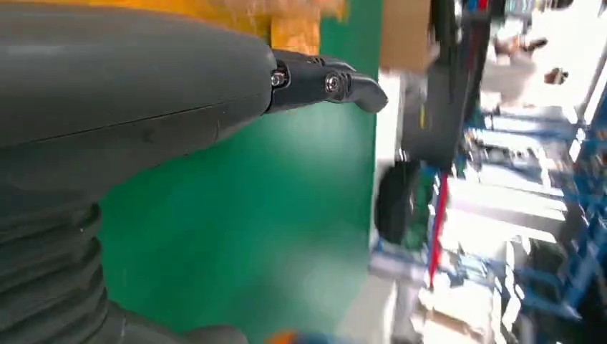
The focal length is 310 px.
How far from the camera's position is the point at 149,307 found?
32.2cm

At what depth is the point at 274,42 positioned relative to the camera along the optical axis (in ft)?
1.35

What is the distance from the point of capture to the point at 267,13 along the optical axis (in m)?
0.39
